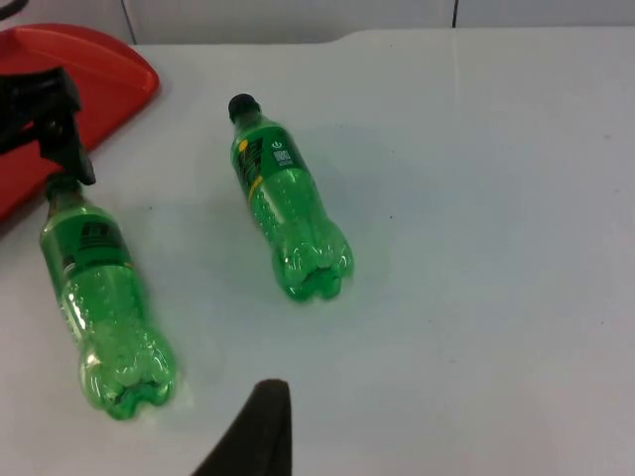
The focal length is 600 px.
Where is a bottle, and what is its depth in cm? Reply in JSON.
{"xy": [312, 258], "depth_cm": 44.8}
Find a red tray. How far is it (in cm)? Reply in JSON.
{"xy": [115, 81], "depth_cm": 67.2}
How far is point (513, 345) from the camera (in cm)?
43.6
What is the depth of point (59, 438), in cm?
41.2
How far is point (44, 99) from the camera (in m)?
0.350
